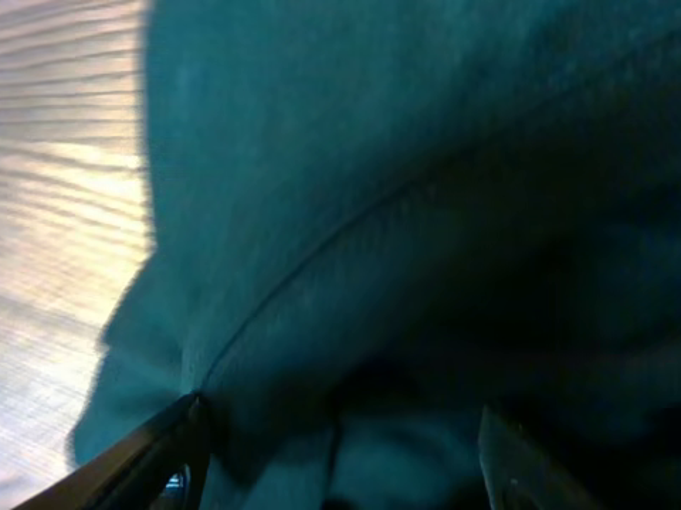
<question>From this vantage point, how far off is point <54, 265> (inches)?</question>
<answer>7.9</answer>
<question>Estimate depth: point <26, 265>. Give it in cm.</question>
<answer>20.8</answer>
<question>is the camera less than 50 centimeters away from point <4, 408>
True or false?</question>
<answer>True.</answer>
